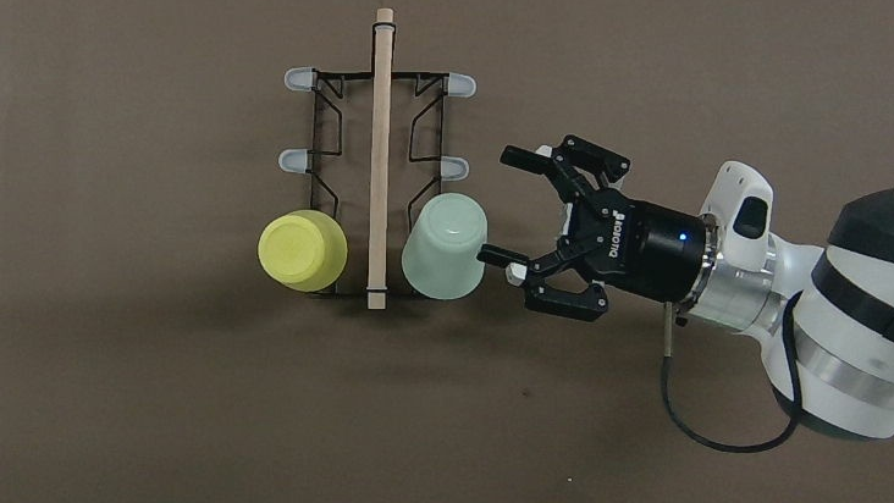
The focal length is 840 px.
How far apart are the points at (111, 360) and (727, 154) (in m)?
0.660
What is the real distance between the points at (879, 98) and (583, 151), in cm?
40.1
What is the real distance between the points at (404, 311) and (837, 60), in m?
0.524
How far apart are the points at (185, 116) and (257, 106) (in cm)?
7.6
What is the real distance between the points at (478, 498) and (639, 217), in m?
0.344
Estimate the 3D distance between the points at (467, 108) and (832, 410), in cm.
43.6
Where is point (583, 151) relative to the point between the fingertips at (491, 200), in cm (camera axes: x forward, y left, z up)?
1.6, -7.8, 4.0
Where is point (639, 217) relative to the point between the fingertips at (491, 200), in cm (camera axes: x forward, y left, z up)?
-2.3, -11.2, -1.3
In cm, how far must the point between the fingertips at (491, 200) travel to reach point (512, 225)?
18.2
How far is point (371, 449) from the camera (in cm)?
82.7
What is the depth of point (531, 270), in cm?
64.4
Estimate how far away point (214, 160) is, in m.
0.858
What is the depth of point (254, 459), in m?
0.826
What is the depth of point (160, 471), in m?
0.826
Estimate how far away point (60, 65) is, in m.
0.875
